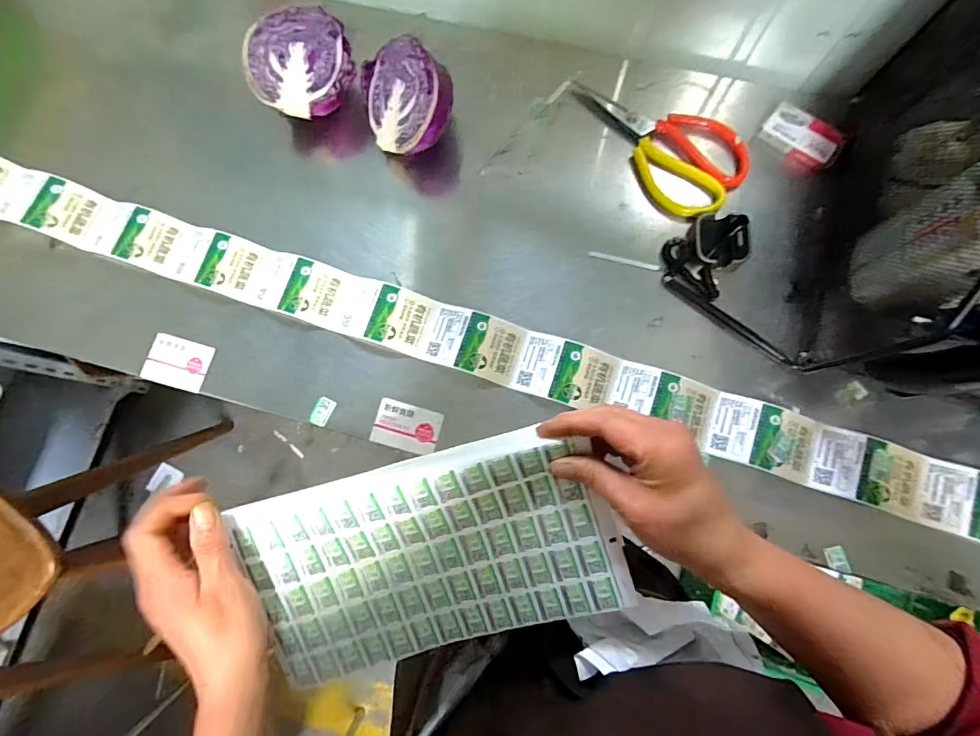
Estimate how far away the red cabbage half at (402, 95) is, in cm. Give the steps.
Edges: (407, 35), (407, 156)
Physical size parallel to the image plane ≈ 11.7 cm
Apparent size = 156 - 35 = 121 px
Focal length ≈ 470 px
Depth = focal length × physical size / apparent size = 470 × 11.7 / 121 = 45.4 cm
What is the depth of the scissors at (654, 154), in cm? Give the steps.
Edges: (574, 96), (747, 146)
Physical size parallel to the image plane ≈ 17.7 cm
Apparent size = √((747 - 574)² + (146 - 96)²) = 180 px
Depth = focal length × physical size / apparent size = 470 × 17.7 / 180 = 46.2 cm
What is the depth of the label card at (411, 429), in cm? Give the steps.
Edges: (374, 419), (438, 438)
Physical size parallel to the image plane ≈ 6.2 cm
Apparent size = √((438 - 374)² + (438 - 419)²) = 67 px
Depth = focal length × physical size / apparent size = 470 × 6.2 / 67 = 43.5 cm
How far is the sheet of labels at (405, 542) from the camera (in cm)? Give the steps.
Edges: (263, 606), (611, 510)
Physical size parallel to the image plane ≈ 26.3 cm
Apparent size = √((611 - 263)² + (606 - 510)²) = 361 px
Depth = focal length × physical size / apparent size = 470 × 26.3 / 361 = 34.2 cm
